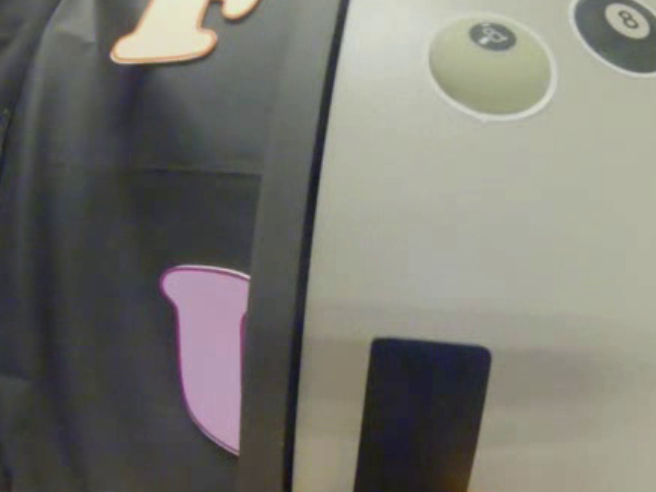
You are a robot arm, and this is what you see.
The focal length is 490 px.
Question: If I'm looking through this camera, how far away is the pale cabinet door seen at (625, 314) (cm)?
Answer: ~13.2 cm

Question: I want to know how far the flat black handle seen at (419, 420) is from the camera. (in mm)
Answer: ~111 mm

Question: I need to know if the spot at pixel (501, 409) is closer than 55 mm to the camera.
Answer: no

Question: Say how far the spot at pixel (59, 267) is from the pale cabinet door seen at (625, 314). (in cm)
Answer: ~65.7 cm

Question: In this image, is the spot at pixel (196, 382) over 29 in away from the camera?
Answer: no

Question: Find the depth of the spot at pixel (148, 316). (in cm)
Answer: ~57.3 cm

